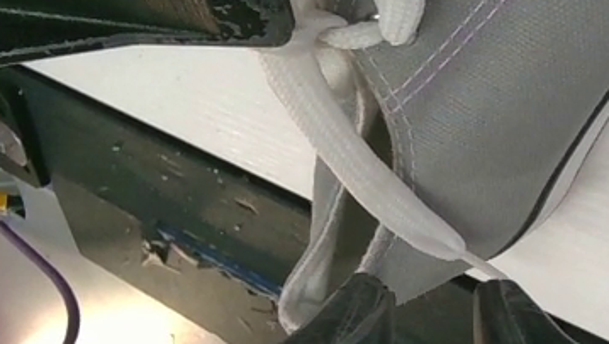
### Work out which of the spot at pixel <324, 14> and the spot at pixel <70, 273> is closer to the camera.
(A) the spot at pixel <324, 14>
(B) the spot at pixel <70, 273>
A

### Okay, the spot at pixel <43, 65> versus the spot at pixel <26, 33>: which one's closer to the camera?
(A) the spot at pixel <26, 33>
(B) the spot at pixel <43, 65>
A

### How far does the camera sit from the spot at pixel <19, 33>?
(A) 14.1 centimetres
(B) 9.6 centimetres
A

### depth from camera for the spot at pixel <0, 226>
(A) 56.5 centimetres
(B) 89.6 centimetres
(C) 142.0 centimetres
A

### What is the depth value of the spot at pixel <367, 95>?
(A) 14.9 centimetres
(B) 3.7 centimetres
(C) 29.9 centimetres
(D) 7.4 centimetres
A

### how far away is the spot at pixel <26, 33> from the spot at pixel <367, 95>
(A) 11.0 centimetres
(B) 6.2 centimetres
B

### Measure how far the spot at pixel <19, 33> and the spot at pixel <70, 273> are from each other.
(A) 74.3 centimetres
(B) 42.6 centimetres
B

